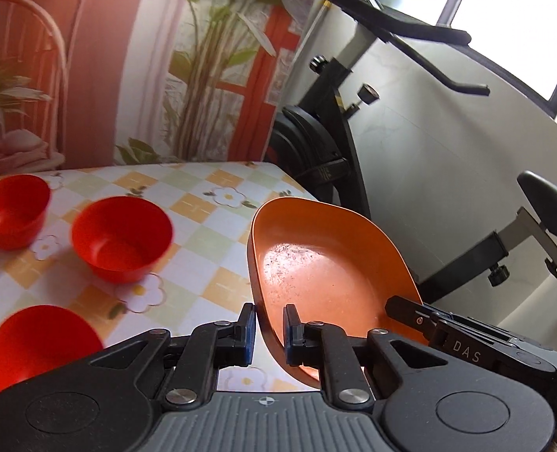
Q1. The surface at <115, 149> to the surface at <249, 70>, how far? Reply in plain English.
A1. Just about 34.4 centimeters.

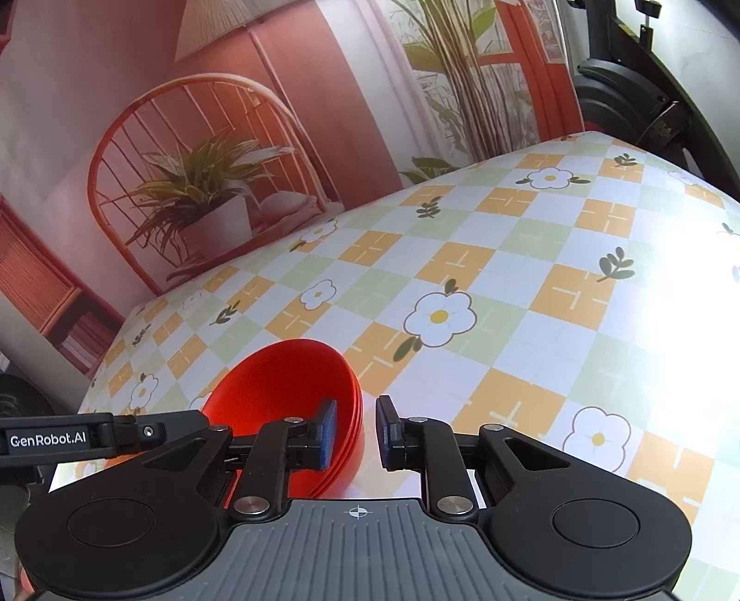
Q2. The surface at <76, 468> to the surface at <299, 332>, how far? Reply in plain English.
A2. Just about 39.1 centimeters.

